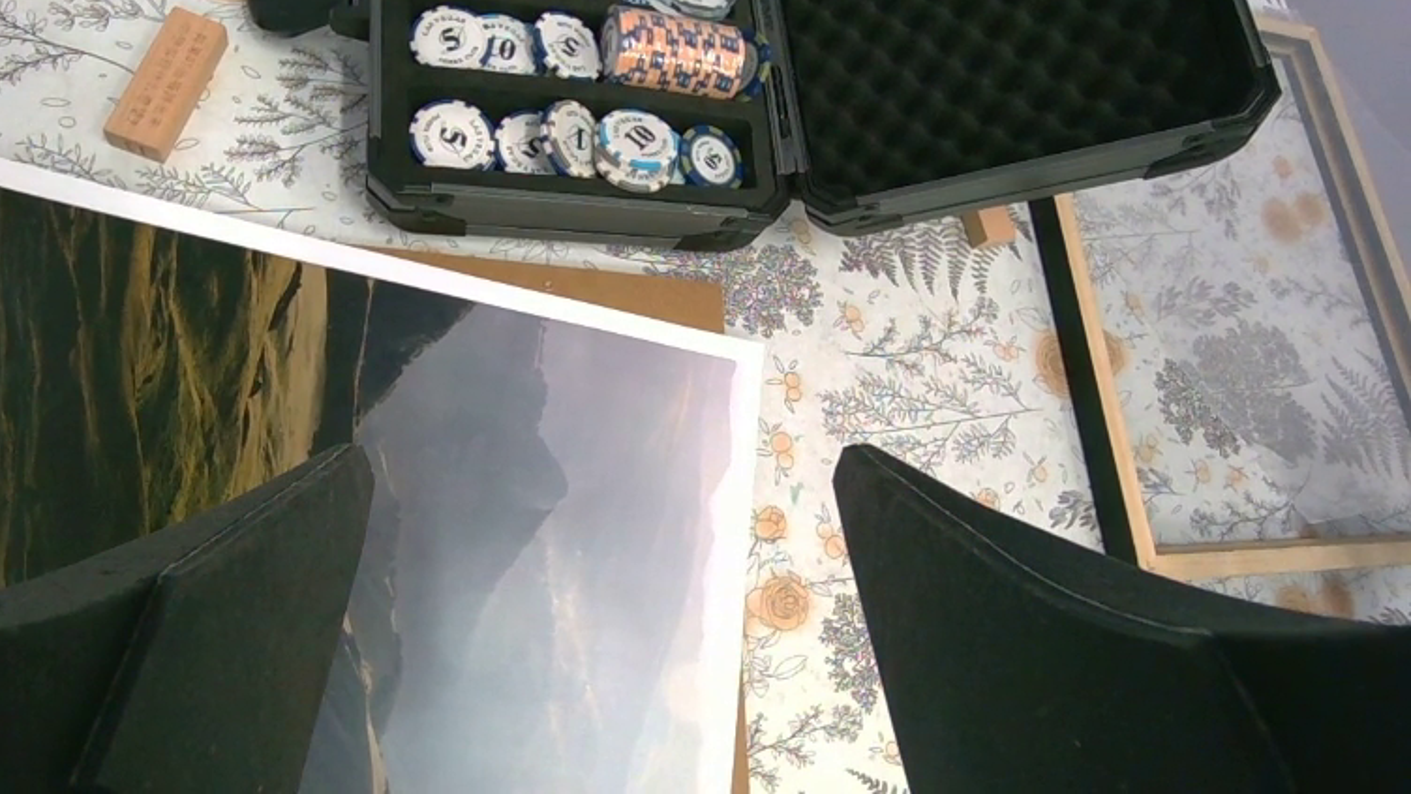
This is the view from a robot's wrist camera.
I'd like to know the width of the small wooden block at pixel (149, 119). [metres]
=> 0.029 metres
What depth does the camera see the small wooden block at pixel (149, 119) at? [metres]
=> 0.365 metres
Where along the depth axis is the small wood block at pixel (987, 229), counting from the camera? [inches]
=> 20.0 inches
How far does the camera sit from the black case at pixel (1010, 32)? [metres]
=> 0.406 metres
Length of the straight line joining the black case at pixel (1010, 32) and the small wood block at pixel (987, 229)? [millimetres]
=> 137 millimetres
